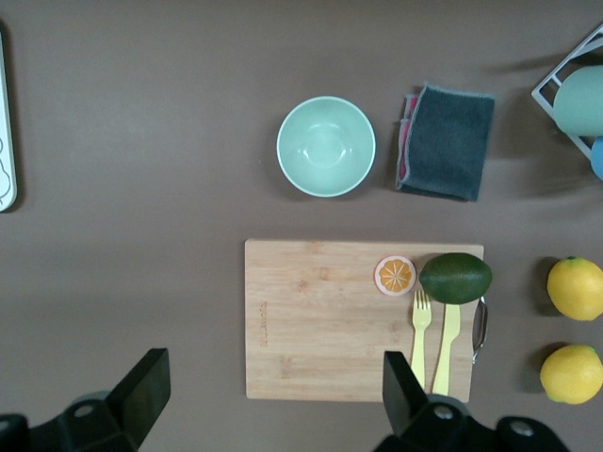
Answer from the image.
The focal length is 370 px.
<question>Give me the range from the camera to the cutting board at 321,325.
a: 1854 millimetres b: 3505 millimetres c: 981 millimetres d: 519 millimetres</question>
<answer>d</answer>
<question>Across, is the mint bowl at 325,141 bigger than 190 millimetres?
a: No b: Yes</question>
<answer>a</answer>
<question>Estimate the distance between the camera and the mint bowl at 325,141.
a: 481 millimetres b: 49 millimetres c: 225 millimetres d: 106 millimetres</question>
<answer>a</answer>
